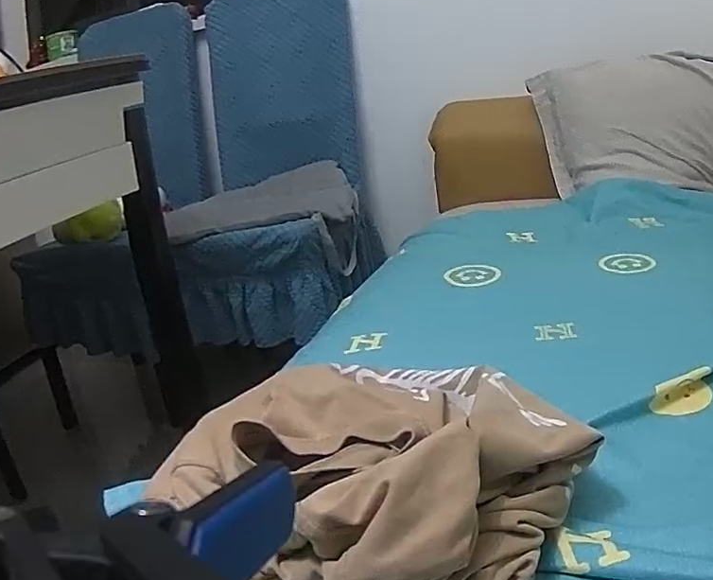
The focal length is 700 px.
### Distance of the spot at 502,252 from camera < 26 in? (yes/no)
No.

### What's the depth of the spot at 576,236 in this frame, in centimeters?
99.5 cm.

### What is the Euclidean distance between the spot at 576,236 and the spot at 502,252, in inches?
4.6 in.

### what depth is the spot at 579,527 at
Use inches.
15.5 in.

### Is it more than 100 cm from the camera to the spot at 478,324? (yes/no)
No.

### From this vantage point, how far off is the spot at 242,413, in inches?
19.4 in.

